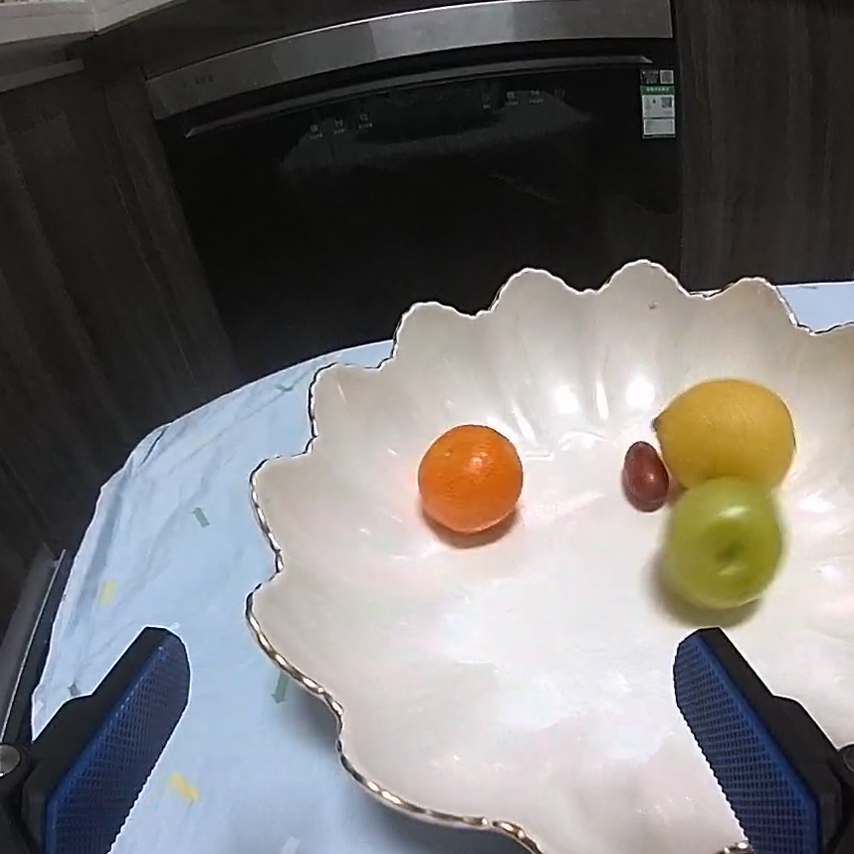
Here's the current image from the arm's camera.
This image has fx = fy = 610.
depth reading for the orange fruit at 468,479 (millimetres): 247
lens-to-large yellow citrus fruit at 728,425 distance (millimetres): 217
the orange fruit at 468,479 width (real) (millimetres): 44
